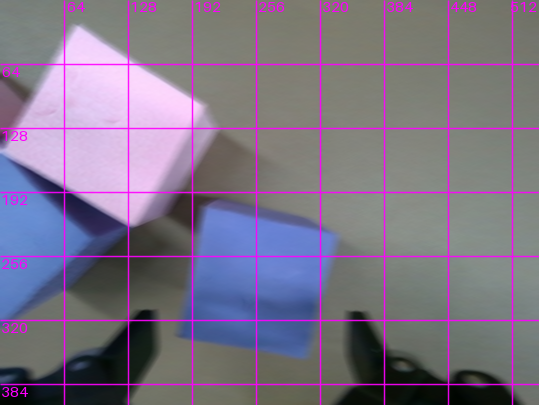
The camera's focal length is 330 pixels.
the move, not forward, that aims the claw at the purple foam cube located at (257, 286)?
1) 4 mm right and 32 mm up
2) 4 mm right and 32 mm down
1
